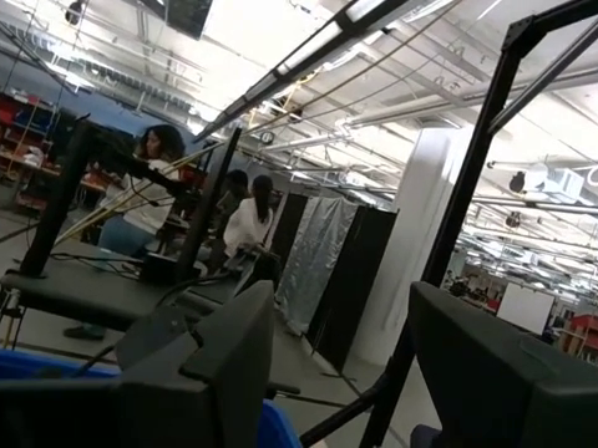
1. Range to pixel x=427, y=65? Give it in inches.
134.2 in
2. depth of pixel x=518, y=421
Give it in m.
0.060 m
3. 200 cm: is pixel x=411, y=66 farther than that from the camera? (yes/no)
yes
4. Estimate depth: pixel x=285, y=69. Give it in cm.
293.0 cm
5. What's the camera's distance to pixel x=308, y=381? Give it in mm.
3413 mm
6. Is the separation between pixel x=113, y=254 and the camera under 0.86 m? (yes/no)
no
